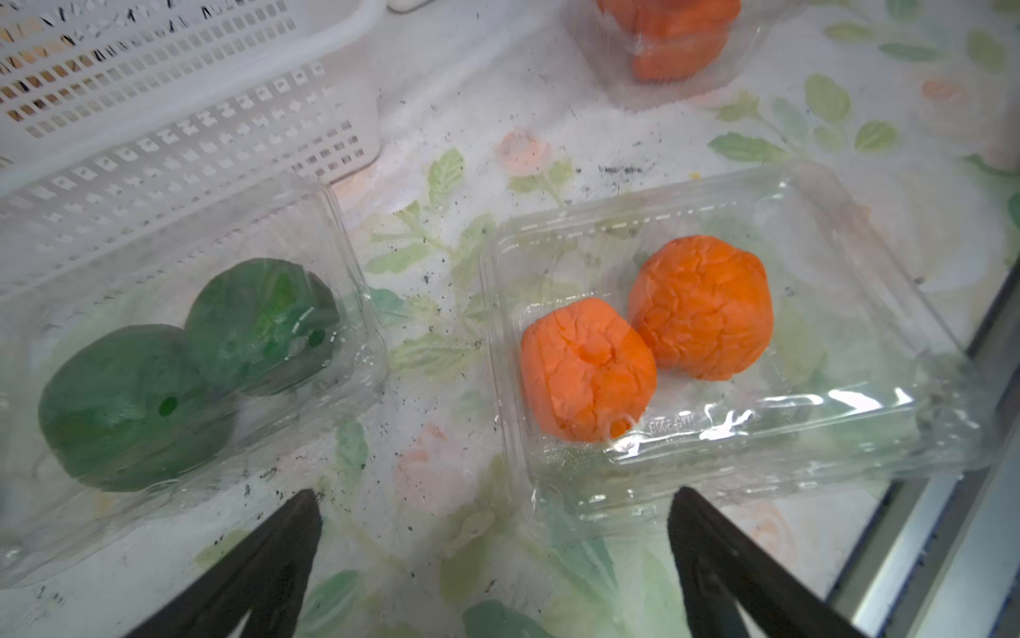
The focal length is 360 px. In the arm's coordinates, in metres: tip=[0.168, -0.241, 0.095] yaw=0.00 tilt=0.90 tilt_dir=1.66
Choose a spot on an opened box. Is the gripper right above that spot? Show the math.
Opened box: pixel (828, 419)
Spot straight below the gripper: (520, 497)
Error right in the image ≈ 0.156 m
Error up in the image ≈ 0.033 m
Image right, in the arm's axes = (cos(yaw), sin(yaw)) = (cos(0.00), sin(0.00)) = (1.000, 0.000)
Image up, in the arm's axes = (-sin(yaw), cos(yaw)) = (0.000, 1.000)
Move = error right * image right + error up * image up = 0.156 * (1.000, 0.000) + 0.033 * (0.000, 1.000) = (0.156, 0.033) m
Target = tip + move = (0.168, -0.241) + (0.156, 0.033) = (0.324, -0.208) m
Distance to move = sqrt(0.156^2 + 0.033^2) = 0.159 m
Lined up (within 0.02 m)? 0.159 >= 0.02, so no
